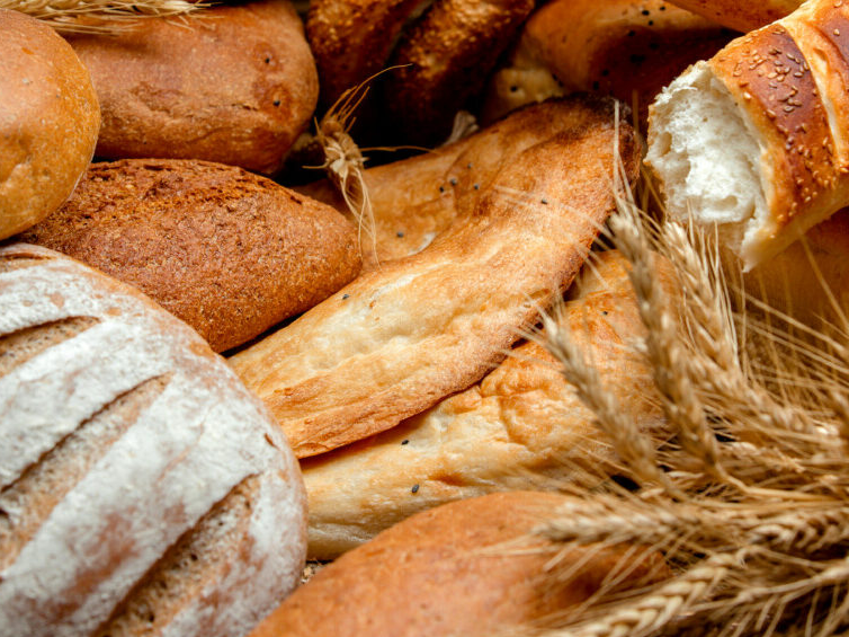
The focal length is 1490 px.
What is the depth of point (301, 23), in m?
0.836
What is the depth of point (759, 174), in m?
0.652
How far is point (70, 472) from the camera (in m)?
0.587
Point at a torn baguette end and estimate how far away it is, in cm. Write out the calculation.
Location: (711, 160)
Edge pixels: (679, 77), (753, 264)
Size in pixels = sqrt((753 - 679)**2 + (264 - 77)**2) = 201 px
Real size ~ 9.0 cm
Distance from the camera = focal length * real size / size in pixels = 1490 * 9.0 / 201 = 66.7 cm
